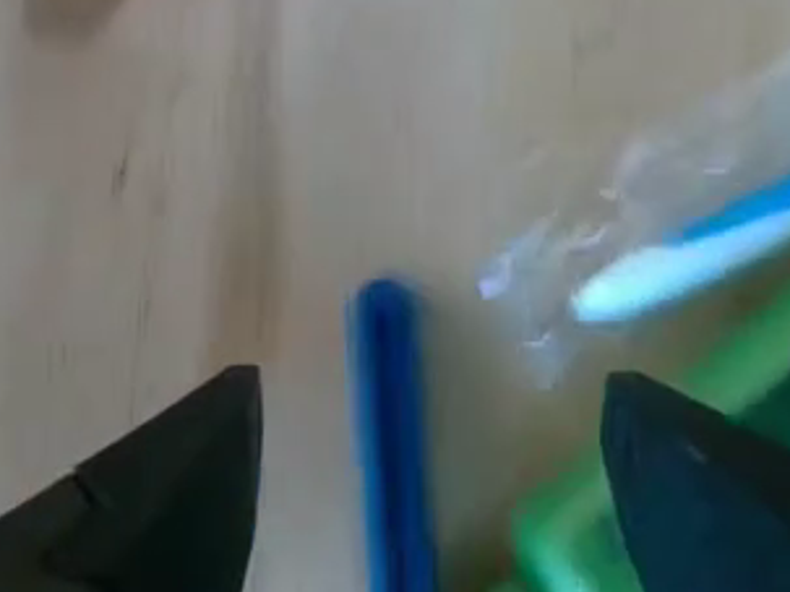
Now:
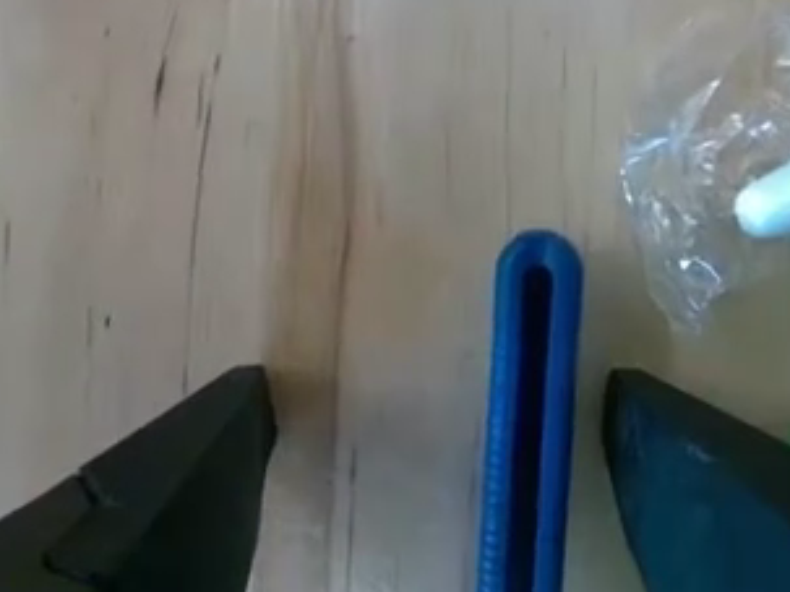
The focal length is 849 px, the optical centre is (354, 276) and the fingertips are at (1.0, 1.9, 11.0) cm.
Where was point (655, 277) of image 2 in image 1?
[513, 348]
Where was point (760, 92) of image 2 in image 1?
[596, 210]
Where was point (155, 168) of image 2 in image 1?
[114, 237]
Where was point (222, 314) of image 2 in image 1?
[165, 349]
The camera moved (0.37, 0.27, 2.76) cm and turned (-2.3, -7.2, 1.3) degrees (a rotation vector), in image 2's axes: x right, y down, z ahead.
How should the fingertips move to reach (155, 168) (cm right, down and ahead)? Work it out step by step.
Same point in image 1: (114, 237)
Lens distortion: small
Corrected for the turn = (114, 237) rotated by (2.3, 7.2, -1.3) degrees = (224, 208)
Disparity in x = 224 - 155 = 69 px
Pixels from centre = 224 - 354 = -130 px
Depth = (focal length * move right - pixels from centre * move ahead) / disparity = (849 * 0.37 - (-130) * 2.76) / 69 = (314.13 - (-358.8)) / 69 = 672.93 / 69 = 9.8 cm
Right of the camera = (x - centre x) * depth / focal length = (155 - 354) * 9.8 / 849 = -2.3 cm
Down from the camera = (y - centre y) * depth / focal length = (168 - 276) * 9.8 / 849 = -1.2 cm
Offset = (right, down, depth) - fingertips = (-2.3, -1.2, 9.8) - (1.0, 1.9, 11.0) = (-3.3, -3.1, -1.2) cm
Would the fingertips close on that exact spot? no
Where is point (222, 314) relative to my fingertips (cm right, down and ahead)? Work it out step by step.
Same point in image 1: (165, 349)
Lens distortion: small
Corrected for the turn = (165, 349) rotated by (2.3, 7.2, -1.3) degrees = (276, 317)
Disparity in x = 276 - 222 = 54 px
Pixels from centre = 276 - 354 = -78 px
Depth = (focal length * move right - pixels from centre * move ahead) / disparity = (849 * 0.37 - (-78) * 2.76) / 54 = (314.13 - (-215.28)) / 54 = 529.41 / 54 = 9.8 cm
Right of the camera = (x - centre x) * depth / focal length = (222 - 354) * 9.8 / 849 = -1.5 cm
Down from the camera = (y - centre y) * depth / focal length = (314 - 276) * 9.8 / 849 = 0.4 cm
Offset = (right, down, depth) - fingertips = (-1.5, 0.4, 9.8) - (1.0, 1.9, 11.0) = (-2.5, -1.5, -1.2) cm
Would the fingertips close on that exact spot? maybe
